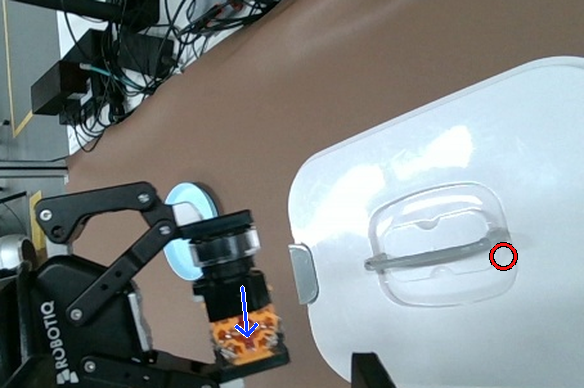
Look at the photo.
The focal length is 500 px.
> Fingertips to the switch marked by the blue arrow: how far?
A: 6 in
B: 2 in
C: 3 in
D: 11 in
C
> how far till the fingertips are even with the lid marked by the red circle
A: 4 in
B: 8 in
B
